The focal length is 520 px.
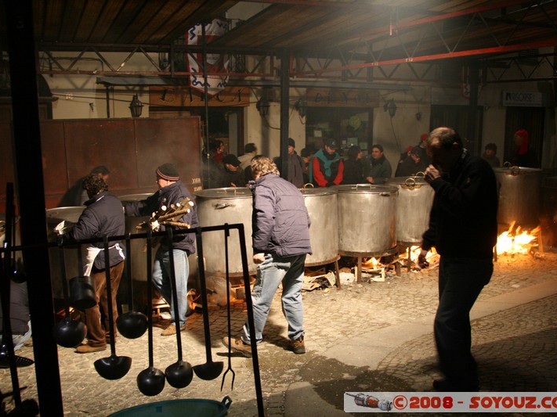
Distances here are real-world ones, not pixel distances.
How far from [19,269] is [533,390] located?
5.08 metres

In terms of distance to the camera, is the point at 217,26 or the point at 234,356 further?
the point at 217,26

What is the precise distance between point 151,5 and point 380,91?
11.3 metres

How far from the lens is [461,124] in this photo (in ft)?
64.9

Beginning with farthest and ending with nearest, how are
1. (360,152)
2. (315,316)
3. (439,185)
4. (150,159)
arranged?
(360,152) > (150,159) > (315,316) > (439,185)

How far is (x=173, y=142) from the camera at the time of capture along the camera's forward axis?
385 inches

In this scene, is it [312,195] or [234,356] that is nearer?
[234,356]

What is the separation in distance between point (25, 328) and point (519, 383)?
14.7ft

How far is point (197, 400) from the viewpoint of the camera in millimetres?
3192

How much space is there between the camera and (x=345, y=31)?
31.1 feet

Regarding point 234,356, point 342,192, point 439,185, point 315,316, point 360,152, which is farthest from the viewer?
point 360,152

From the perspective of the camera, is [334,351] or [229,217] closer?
[334,351]

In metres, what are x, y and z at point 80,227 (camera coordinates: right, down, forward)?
(-2.04, 0.19, 5.34)

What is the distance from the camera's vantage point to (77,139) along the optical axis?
9.16 meters

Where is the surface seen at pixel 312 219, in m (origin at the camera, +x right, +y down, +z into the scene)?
(0.49, 0.16, 7.45)

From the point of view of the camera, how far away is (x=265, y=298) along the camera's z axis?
5.28 meters

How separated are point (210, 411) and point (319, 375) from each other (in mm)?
1945

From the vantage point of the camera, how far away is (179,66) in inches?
552

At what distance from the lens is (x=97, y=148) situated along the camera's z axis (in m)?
9.32

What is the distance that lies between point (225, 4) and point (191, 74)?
13.8 ft

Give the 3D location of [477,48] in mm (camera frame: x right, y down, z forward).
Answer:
(4836, -3904, 12774)

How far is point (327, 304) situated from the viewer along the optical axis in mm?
7172

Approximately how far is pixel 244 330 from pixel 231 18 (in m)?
11.8
